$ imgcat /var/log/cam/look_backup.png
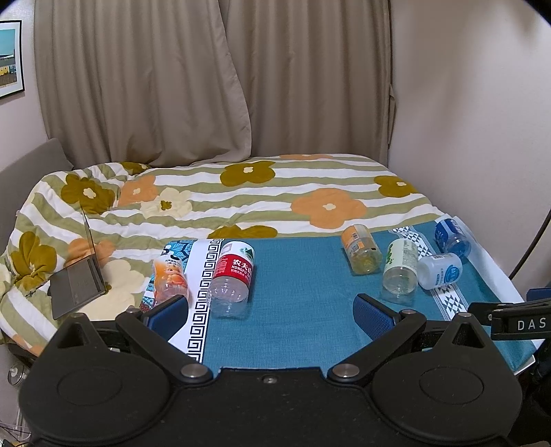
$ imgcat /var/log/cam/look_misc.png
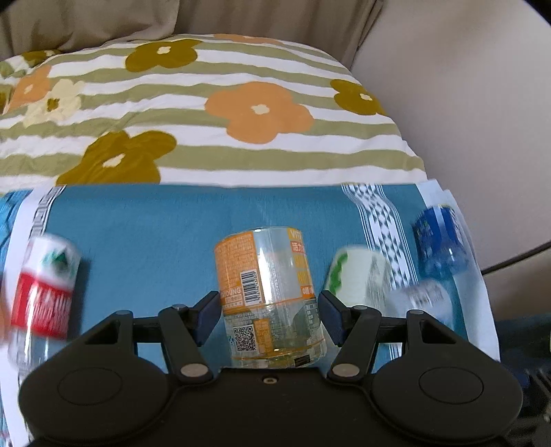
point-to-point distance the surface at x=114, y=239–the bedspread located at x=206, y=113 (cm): 47.8
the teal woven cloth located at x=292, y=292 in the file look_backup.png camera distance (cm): 41.9
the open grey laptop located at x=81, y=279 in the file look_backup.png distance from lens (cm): 68.7
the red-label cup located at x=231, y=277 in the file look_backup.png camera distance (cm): 37.3
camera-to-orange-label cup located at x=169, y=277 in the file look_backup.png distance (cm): 37.6
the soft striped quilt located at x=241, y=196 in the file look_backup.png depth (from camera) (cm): 105.0
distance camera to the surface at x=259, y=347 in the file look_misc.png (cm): 12.3
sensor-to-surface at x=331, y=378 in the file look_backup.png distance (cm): 5.9
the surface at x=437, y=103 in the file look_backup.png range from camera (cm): 89.5
